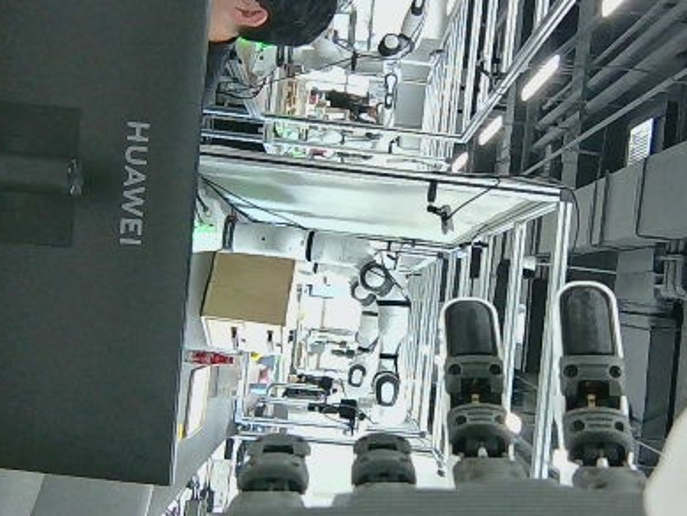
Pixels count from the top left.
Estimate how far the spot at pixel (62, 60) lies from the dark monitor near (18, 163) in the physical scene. I get 0.120 m.
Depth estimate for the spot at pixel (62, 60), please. 0.733 m or so.
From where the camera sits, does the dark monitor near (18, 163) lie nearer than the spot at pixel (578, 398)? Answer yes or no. no
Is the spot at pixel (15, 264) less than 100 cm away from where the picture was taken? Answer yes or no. yes
